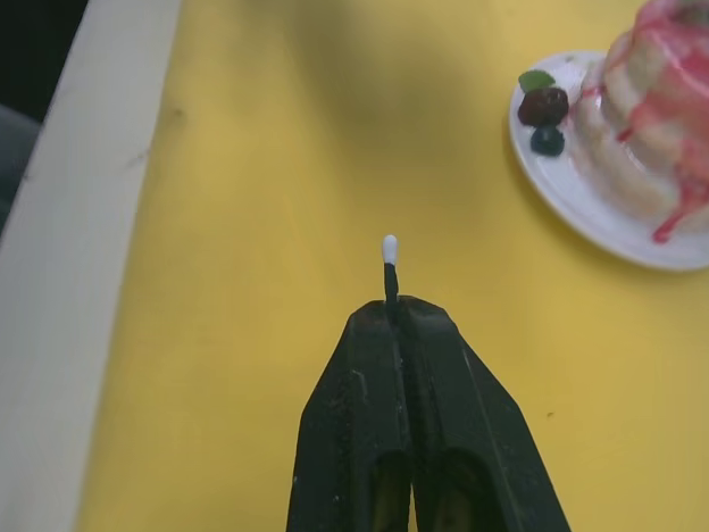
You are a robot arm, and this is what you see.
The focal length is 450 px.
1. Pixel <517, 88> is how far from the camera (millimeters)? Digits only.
207
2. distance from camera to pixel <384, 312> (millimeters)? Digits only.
86
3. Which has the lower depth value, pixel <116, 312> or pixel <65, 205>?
pixel <116, 312>
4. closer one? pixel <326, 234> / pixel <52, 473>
pixel <52, 473>
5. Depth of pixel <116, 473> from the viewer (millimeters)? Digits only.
117
